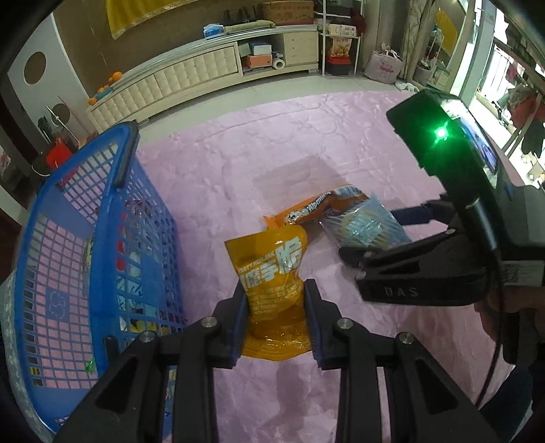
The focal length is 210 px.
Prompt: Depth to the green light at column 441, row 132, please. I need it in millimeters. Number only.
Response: 59

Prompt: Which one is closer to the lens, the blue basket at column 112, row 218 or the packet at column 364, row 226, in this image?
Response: blue basket

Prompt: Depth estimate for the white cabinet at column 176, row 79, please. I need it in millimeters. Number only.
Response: 991

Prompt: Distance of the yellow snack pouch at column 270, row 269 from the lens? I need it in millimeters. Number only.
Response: 100

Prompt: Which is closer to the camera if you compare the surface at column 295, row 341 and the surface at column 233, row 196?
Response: surface at column 295, row 341

